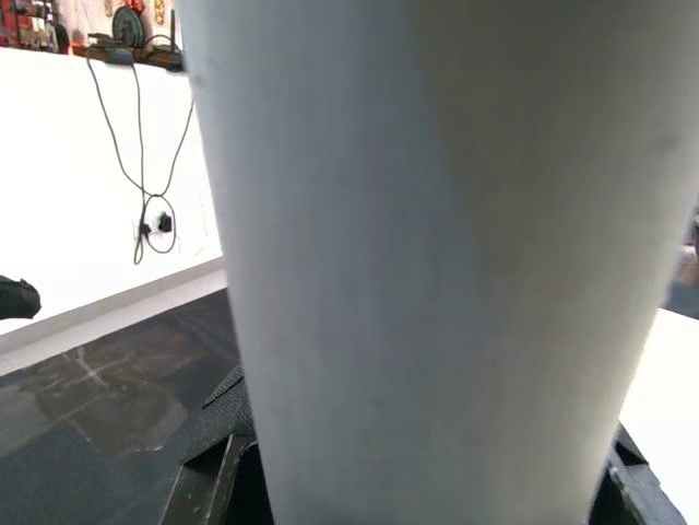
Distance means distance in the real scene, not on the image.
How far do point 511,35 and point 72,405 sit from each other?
0.458 m

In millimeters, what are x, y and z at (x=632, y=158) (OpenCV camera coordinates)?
(28, -10, 43)

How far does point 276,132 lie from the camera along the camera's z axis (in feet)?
0.151

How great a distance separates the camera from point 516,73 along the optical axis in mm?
39

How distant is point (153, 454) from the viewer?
1.150 feet

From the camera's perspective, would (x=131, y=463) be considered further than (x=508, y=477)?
Yes

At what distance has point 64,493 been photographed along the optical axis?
313 mm

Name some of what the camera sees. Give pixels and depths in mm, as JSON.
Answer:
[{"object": "leg", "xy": [436, 251], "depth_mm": 46}]

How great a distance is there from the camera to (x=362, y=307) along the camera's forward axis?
5.1 centimetres

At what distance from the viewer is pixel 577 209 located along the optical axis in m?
0.044

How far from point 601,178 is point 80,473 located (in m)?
0.402

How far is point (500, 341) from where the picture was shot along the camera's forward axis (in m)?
0.050

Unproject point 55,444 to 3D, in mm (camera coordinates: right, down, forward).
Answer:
(-233, 148, 348)

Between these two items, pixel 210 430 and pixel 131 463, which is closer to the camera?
pixel 210 430

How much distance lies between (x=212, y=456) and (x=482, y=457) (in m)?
0.039

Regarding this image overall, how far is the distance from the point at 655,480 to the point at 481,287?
45mm

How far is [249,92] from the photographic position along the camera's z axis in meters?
0.045

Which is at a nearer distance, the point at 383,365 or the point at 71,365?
the point at 383,365
